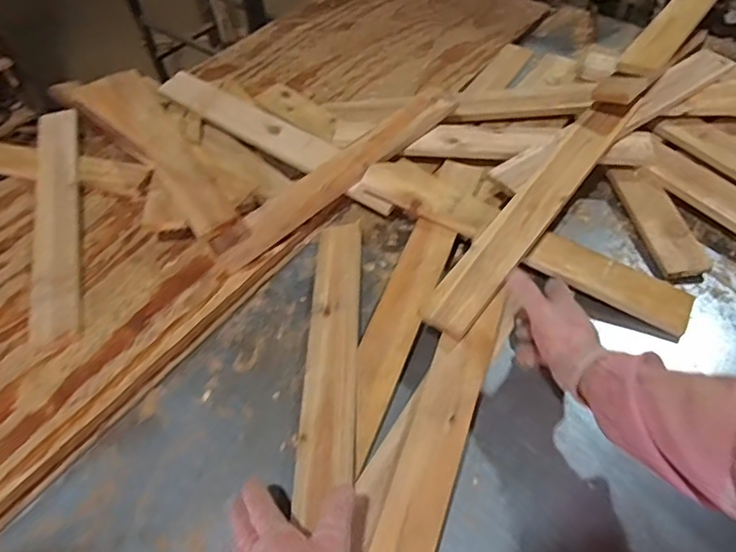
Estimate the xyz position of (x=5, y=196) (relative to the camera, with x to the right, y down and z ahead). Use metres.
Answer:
(-0.561, -0.123, 0.838)

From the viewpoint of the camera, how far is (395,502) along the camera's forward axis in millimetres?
528

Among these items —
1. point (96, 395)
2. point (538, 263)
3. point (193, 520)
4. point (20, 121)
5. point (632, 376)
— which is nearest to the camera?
point (632, 376)

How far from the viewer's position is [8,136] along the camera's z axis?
156.8cm

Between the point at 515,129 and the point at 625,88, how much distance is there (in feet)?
0.526

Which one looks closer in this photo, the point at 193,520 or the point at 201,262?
the point at 193,520

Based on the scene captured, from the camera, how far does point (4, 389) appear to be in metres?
0.627

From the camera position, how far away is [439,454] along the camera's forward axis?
0.563 meters

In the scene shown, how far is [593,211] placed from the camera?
80.4cm

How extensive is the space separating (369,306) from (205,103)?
47.5 centimetres

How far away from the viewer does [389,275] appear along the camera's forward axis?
2.429 ft

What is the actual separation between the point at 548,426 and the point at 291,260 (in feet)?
1.342

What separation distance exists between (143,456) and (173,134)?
47.9 cm

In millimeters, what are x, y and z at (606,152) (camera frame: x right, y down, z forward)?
(349, -181, 791)

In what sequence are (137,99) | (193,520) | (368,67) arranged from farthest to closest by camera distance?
(368,67) → (137,99) → (193,520)

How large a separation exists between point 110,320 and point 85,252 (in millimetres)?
131

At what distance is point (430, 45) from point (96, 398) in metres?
0.875

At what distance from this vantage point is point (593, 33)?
1073 millimetres

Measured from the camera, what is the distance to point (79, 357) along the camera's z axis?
655mm

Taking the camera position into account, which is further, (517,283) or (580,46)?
(580,46)

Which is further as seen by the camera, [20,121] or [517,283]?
[20,121]

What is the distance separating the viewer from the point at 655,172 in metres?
0.787

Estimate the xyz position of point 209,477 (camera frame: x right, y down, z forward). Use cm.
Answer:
(-17.1, 21.9, 58.6)
